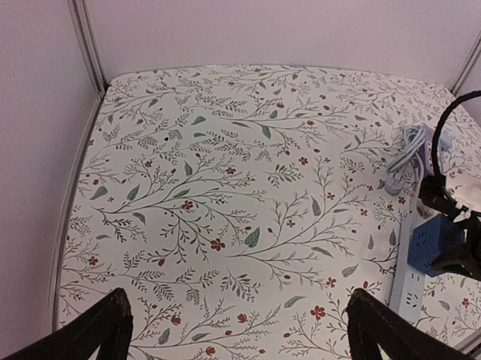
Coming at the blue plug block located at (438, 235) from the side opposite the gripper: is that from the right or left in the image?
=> right
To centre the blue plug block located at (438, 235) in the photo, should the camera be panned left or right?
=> right
